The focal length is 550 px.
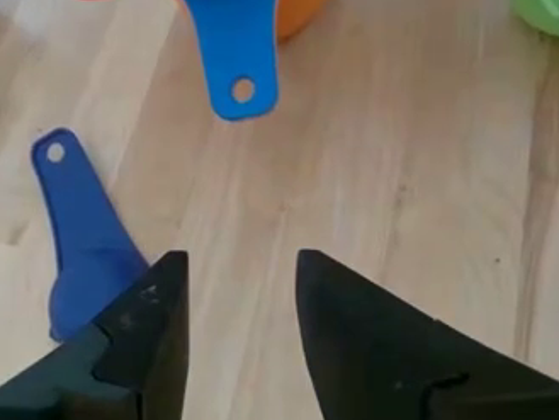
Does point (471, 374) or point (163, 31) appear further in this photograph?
point (163, 31)

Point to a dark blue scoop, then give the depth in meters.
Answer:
[85,240], 0.267 meters

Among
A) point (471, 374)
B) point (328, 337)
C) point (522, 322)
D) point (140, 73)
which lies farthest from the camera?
point (140, 73)

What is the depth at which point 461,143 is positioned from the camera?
243 millimetres

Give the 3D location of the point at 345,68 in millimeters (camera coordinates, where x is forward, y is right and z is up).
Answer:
(274, 31, 69)

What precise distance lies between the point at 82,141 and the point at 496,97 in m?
0.209

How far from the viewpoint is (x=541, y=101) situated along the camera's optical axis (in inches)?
9.53

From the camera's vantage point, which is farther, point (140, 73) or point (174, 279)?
point (140, 73)

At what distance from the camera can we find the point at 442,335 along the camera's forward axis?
0.075 meters

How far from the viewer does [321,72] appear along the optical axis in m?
0.276

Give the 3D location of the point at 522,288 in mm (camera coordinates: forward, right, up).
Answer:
(214, 85, -28)

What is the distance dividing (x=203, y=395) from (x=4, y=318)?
0.382ft

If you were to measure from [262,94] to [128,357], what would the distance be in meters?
0.174

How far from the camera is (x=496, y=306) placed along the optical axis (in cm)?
21.3

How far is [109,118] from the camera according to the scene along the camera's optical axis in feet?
0.991

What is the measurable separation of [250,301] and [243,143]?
0.079m

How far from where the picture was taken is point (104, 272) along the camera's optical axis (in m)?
0.237

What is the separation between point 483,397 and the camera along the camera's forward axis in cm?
6.1
